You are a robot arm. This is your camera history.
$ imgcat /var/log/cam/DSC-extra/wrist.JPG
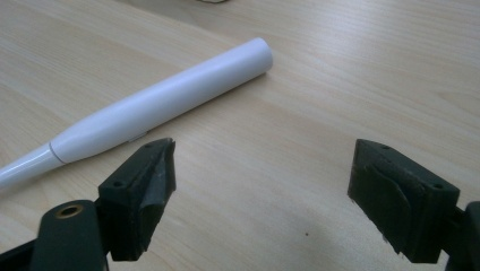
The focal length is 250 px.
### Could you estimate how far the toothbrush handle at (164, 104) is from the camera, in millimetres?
approximately 159 mm

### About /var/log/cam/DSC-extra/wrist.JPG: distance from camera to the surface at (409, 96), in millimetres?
approximately 180 mm

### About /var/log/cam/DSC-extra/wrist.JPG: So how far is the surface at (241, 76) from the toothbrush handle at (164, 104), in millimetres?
approximately 56 mm

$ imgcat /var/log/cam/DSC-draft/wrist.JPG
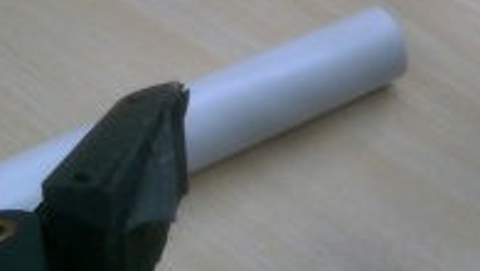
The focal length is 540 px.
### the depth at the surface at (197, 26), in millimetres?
approximately 199 mm

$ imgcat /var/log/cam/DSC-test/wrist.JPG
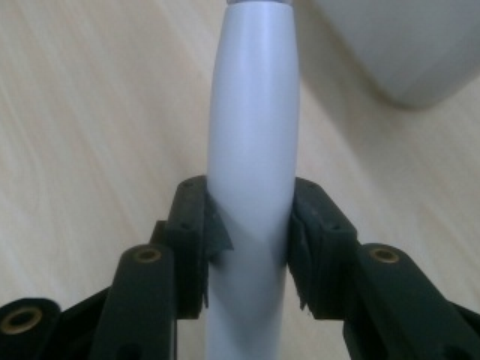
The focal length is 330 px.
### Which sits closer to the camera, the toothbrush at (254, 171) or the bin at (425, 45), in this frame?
the toothbrush

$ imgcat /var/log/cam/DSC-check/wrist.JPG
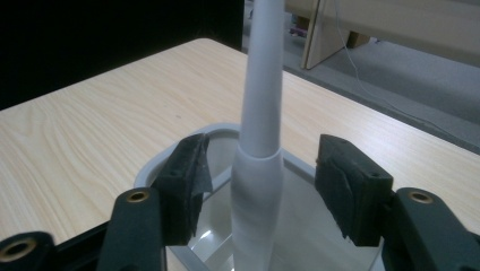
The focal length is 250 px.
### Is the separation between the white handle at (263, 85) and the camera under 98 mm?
yes

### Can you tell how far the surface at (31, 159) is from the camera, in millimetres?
approximately 281 mm

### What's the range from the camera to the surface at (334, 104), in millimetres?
approximately 372 mm

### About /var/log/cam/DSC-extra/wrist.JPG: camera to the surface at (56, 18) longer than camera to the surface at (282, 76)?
yes

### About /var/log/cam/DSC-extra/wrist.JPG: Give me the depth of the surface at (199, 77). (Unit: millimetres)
approximately 165 mm

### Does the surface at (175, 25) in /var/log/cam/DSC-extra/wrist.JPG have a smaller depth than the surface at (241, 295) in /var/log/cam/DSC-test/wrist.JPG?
no

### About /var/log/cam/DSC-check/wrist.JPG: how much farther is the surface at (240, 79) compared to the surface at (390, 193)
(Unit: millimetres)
approximately 345 mm

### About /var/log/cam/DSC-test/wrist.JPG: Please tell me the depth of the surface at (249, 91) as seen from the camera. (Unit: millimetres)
approximately 81 mm

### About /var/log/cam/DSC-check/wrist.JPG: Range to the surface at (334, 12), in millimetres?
approximately 1629 mm

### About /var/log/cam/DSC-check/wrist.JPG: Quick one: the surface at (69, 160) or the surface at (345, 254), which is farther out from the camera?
the surface at (69, 160)

